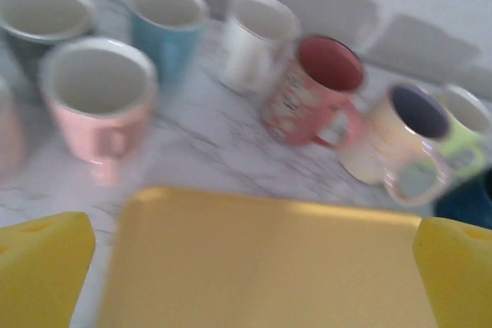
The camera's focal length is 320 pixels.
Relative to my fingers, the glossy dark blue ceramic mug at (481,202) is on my right.
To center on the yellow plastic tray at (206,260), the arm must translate left.
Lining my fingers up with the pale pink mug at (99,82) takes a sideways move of 0.135 m to the left.
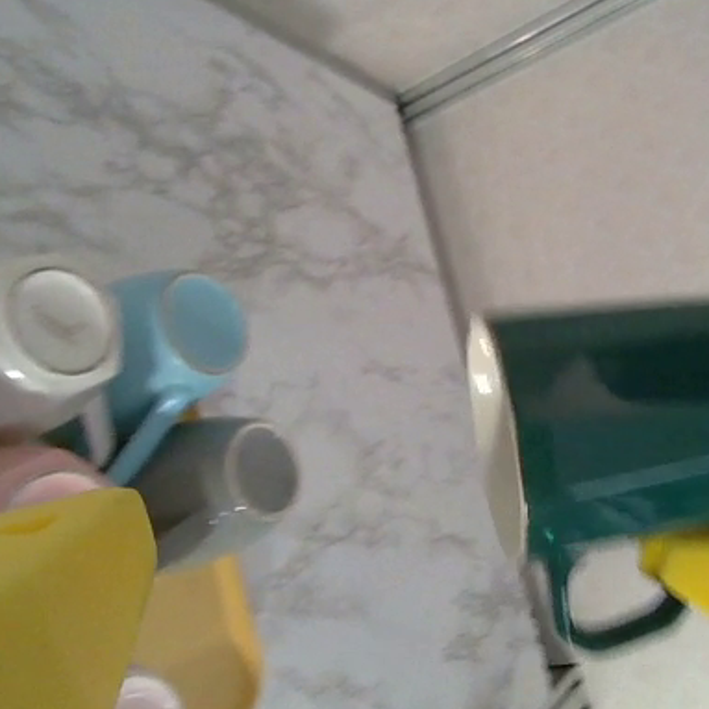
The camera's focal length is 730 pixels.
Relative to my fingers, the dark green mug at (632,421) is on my right.
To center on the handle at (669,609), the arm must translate right.
